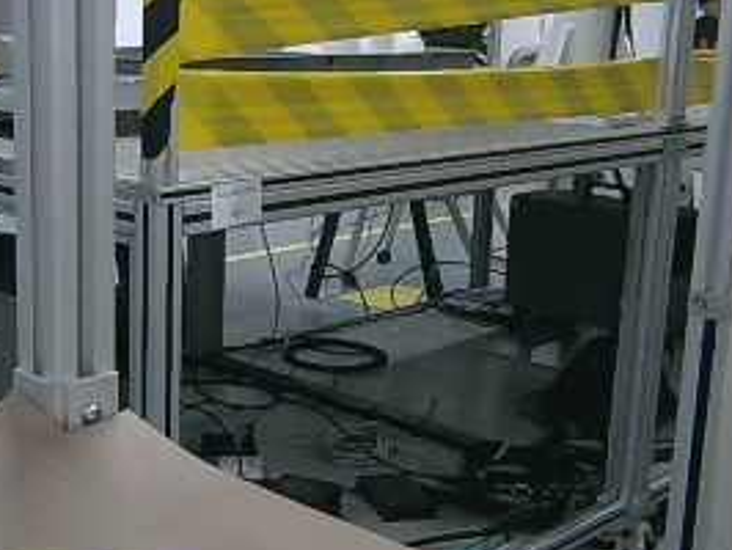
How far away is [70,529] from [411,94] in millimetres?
1360

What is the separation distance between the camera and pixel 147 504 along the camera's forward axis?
47.6cm

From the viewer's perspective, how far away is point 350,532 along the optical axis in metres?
0.467

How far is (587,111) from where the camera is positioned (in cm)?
211.6

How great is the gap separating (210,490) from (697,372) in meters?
0.668

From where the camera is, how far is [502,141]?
6.241 ft

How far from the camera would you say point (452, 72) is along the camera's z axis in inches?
71.67

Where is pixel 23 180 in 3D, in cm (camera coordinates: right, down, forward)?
(-14.3, -4.0, 52.5)

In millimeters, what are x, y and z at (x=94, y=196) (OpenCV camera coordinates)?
(-114, -33, 532)

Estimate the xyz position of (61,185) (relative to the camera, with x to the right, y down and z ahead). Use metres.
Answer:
(-0.125, -0.037, 0.519)

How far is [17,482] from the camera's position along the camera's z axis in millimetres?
485

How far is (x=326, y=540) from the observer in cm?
45.8

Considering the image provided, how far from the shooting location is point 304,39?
1.578m

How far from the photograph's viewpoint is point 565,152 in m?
2.002

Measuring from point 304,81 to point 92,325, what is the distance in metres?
1.091
